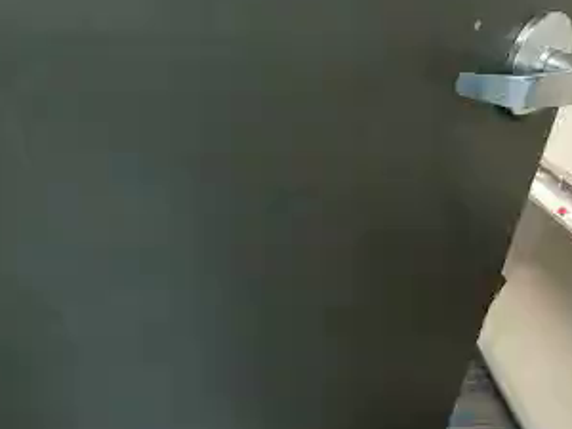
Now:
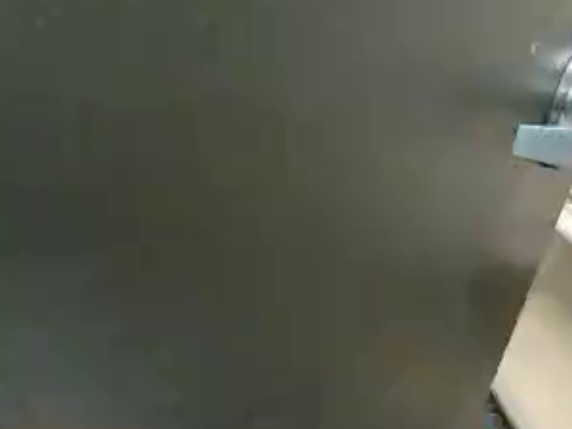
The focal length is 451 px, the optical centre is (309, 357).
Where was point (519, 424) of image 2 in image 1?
[501, 377]
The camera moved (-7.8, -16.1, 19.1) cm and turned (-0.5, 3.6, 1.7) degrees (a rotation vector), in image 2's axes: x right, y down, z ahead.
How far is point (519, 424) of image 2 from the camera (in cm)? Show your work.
In image 1: (501, 377)
Lens distortion: small
Without the rotation = (501, 377) rotated by (0.5, -3.6, -1.7) degrees = (469, 367)
Shift in y = 367 − 424 = -57 px
Pixels from centre = 367 − 357 = 10 px
Depth = (focal length × move down − pixels from centre × move ahead) ÷ shift = (451 × (-16.1) − 10 × 19.1) ÷ (-57) = (-7261.1 − 191) ÷ (-57) = -7452.1 ÷ (-57) = 130.7 cm
